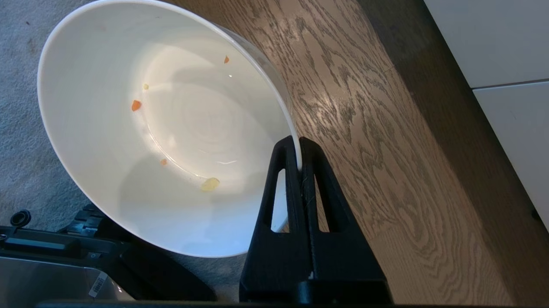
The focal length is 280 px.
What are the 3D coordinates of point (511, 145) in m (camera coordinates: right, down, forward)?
(0.389, -0.014, 0.453)

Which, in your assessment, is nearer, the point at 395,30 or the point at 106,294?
the point at 106,294

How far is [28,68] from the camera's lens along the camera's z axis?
22.30 inches

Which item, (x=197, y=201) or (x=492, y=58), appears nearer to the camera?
(x=197, y=201)

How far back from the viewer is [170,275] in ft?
1.581

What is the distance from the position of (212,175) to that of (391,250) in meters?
0.563

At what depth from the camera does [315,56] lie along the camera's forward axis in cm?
56.3

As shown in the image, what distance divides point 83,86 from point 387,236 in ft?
2.062

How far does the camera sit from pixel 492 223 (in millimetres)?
621

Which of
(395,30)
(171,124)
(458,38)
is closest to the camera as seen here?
(171,124)

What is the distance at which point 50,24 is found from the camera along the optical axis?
0.556 meters

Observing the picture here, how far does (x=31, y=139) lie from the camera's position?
585 mm

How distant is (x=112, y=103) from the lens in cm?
16.0

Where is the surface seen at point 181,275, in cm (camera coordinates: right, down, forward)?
(-18.2, 23.8, 54.2)

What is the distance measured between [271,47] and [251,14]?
0.075 m

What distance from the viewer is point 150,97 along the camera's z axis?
0.171 metres

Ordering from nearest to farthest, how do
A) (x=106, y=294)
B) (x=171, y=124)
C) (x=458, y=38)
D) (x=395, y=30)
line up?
(x=171, y=124) → (x=106, y=294) → (x=458, y=38) → (x=395, y=30)

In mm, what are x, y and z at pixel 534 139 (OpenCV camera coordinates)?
(379, -21, 402)

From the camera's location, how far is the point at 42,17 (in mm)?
554

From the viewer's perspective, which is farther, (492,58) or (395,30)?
(395,30)

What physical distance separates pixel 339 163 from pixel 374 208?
0.420 ft

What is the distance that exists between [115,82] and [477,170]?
696 mm

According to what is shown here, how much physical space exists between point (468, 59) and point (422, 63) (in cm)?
13.5
